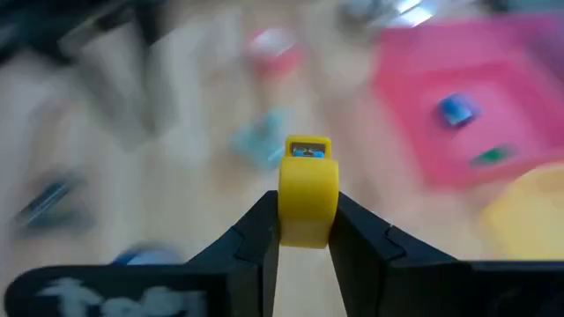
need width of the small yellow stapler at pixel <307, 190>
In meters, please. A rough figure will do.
Around 0.02 meters
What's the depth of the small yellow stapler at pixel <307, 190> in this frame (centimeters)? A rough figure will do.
Around 8 centimeters
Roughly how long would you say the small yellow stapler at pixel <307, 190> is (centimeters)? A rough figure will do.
Around 4 centimeters
